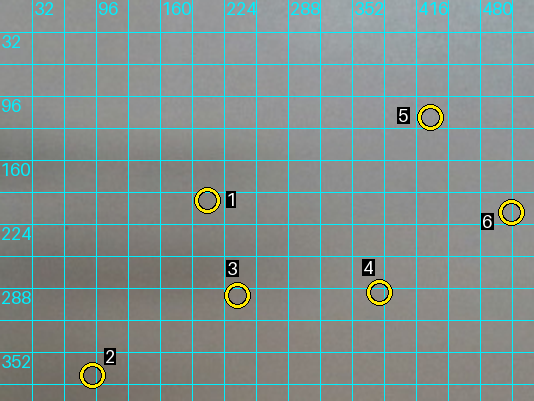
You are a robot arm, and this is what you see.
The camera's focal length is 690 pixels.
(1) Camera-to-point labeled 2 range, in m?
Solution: 0.664
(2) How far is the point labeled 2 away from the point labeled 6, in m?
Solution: 0.426
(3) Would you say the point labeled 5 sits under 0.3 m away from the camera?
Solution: No
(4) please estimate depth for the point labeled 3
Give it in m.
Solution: 0.644
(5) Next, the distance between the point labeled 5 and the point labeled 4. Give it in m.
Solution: 0.168
